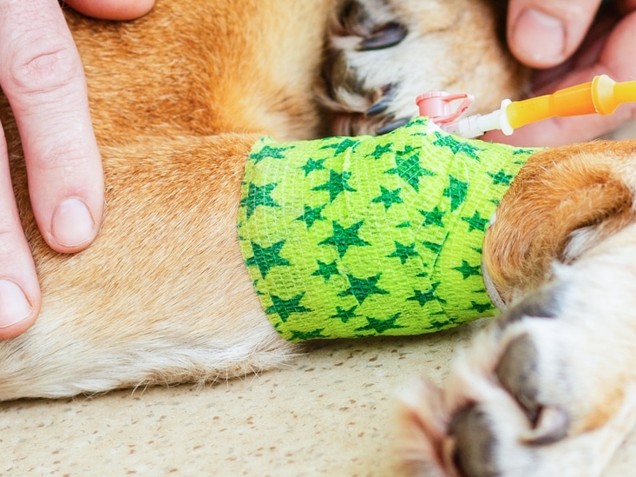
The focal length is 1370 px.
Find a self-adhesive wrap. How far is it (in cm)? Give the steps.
Pixel: (373, 230)
Edges: (243, 254), (532, 152)
Size in pixels = √((532 - 243)² + (254 - 152)²) = 306 px
Physical size ≈ 7.3 cm
Distance from the camera = focal length × physical size / size in pixels = 1370 × 7.3 / 306 = 32.7 cm
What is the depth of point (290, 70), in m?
0.416
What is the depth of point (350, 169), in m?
0.327
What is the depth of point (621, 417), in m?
0.277
